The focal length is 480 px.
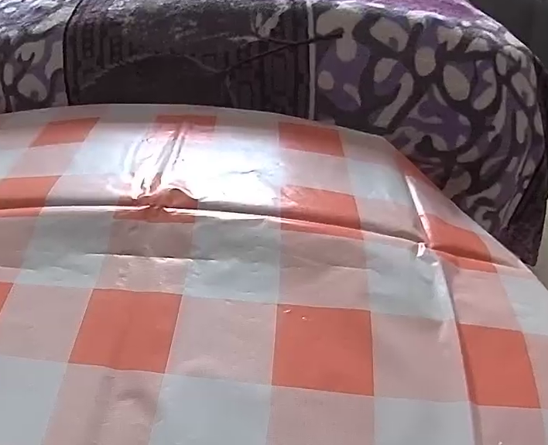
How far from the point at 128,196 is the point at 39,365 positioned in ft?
0.466

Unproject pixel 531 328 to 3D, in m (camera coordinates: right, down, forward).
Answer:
(0.179, 0.056, 0.287)

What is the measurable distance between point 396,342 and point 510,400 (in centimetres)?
7.9

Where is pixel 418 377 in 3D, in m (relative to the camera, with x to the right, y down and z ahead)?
(0.084, 0.079, 0.248)

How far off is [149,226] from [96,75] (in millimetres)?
256

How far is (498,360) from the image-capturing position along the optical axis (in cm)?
26.3

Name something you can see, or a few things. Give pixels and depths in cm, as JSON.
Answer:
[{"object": "purple cover", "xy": [176, 25], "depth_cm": 46.7}, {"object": "orange-and-white checked tablecloth", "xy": [138, 373], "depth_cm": 23.5}]

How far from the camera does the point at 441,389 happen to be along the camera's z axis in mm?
243

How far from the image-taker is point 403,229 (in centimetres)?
34.1

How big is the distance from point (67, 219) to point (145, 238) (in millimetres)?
60

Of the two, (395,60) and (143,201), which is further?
(395,60)

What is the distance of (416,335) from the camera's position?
269mm

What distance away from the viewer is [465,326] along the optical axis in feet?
0.915

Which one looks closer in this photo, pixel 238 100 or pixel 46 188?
pixel 46 188

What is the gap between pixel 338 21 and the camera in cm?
47.3

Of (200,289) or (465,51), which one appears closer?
(200,289)

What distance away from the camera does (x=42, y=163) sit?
1.212ft

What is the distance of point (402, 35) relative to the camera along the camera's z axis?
0.470m
